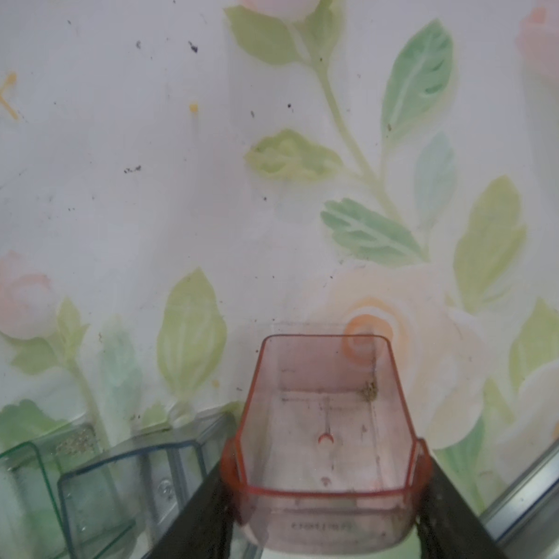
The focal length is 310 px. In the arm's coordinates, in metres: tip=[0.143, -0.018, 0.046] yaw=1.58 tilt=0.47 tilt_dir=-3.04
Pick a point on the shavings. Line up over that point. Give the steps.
Shavings: pixel (369, 390)
Going straight down, the gripper lands at: (325, 470)
Error right in the image ≈ 0.017 m
Error up in the image ≈ 0.010 m
Image right, in the arm's axes = (cos(yaw), sin(yaw)) = (cos(1.58), sin(1.58)) = (-0.009, 1.000)
Image up, in the arm's axes = (-sin(yaw), cos(yaw)) = (-1.000, -0.009)
Move = error right × image right + error up × image up = 0.017 × (-0.009, 1.000) + 0.010 × (-1.000, -0.009) = (-0.010, 0.017) m
Target = tip + move = (0.143, -0.018) + (-0.010, 0.017) = (0.133, -0.001) m
Length of the move = √((-0.010)² + 0.017²) = 0.01972 m
Lined up before moving (within 0.02 m)? 0.01972 < 0.02, so yes
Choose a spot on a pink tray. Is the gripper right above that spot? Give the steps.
Pink tray: pixel (319, 427)
Going straight down, the gripper lands at: (325, 470)
Error right in the image ≈ -0.004 m
Error up in the image ≈ -0.006 m, after correcting for the viewing angle (in raw pixels, the point is above the landing spot)
Image right, in the arm's axes = (cos(yaw), sin(yaw)) = (cos(1.58), sin(1.58)) = (-0.009, 1.000)
Image up, in the arm's axes = (-sin(yaw), cos(yaw)) = (-1.000, -0.009)
Move = error right × image right + error up × image up = -0.004 × (-0.009, 1.000) + (-0.006) × (-1.000, -0.009) = (0.006, -0.004) m
Target = tip + move = (0.143, -0.018) + (0.006, -0.004) = (0.149, -0.022) m
Length of the move = √(0.006² + (-0.004)²) = 0.007 m
Lined up (within 0.02 m)? 0.007 < 0.02, so yes
